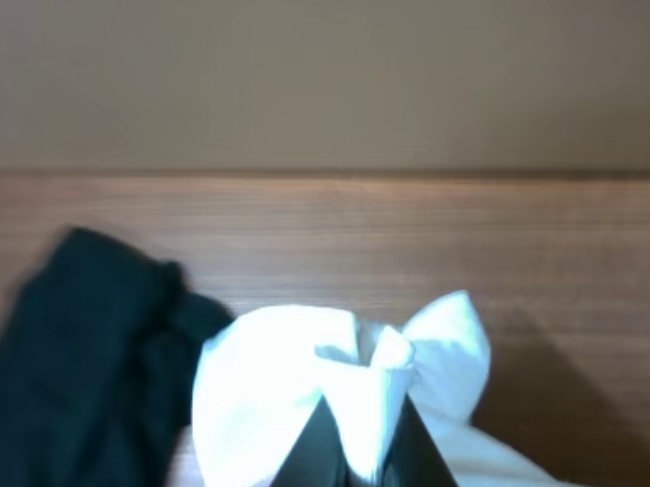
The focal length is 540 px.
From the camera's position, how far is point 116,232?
0.404m

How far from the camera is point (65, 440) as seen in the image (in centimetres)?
32.7

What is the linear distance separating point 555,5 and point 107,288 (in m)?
0.306

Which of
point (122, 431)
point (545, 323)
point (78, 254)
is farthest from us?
point (78, 254)

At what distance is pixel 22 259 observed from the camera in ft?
1.378

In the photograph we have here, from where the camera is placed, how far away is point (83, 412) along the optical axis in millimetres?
328

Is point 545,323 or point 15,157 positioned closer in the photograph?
point 545,323

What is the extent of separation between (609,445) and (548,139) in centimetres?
16.6

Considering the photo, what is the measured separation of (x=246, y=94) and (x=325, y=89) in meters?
0.044

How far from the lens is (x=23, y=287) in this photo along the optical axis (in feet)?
1.288

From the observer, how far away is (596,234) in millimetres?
309

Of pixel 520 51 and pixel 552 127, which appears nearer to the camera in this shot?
pixel 520 51

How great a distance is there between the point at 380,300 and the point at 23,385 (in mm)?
229

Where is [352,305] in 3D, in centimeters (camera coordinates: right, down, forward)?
(1.8, 3.8, 33.6)

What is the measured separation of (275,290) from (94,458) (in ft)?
0.458

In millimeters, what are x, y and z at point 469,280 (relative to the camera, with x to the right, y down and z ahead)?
(89, 23, 321)

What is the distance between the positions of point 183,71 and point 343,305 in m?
0.164

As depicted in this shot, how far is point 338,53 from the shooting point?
233 millimetres

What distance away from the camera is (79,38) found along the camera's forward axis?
25.0 cm

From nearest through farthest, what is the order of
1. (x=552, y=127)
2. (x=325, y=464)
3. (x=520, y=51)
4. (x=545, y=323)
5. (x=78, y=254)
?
(x=325, y=464) < (x=520, y=51) < (x=552, y=127) < (x=545, y=323) < (x=78, y=254)

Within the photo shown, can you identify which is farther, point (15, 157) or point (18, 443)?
point (15, 157)

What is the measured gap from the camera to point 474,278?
32.0cm

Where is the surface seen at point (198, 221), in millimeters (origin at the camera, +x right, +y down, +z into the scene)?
(-89, -16, 389)
